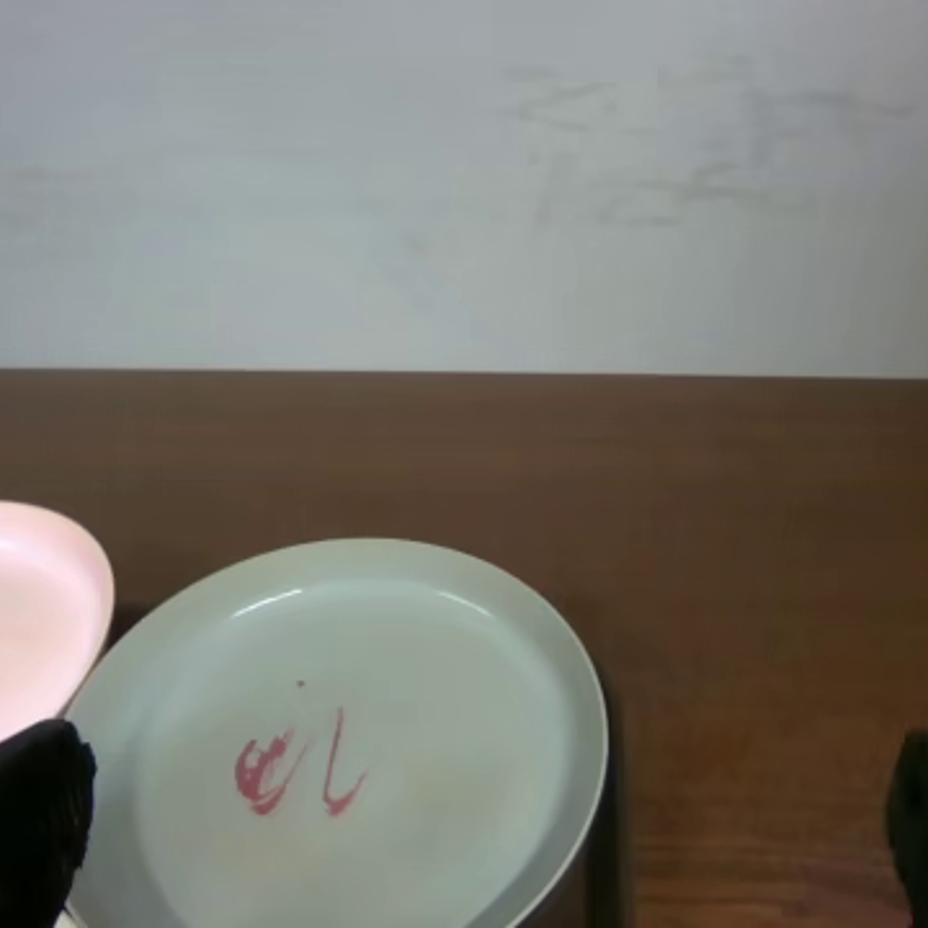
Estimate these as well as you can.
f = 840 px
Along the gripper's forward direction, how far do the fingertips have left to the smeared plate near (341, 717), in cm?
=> 17.8 cm
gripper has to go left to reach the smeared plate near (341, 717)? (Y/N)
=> Y
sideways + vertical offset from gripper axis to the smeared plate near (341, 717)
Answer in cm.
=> 5.6 cm left and 15.1 cm down
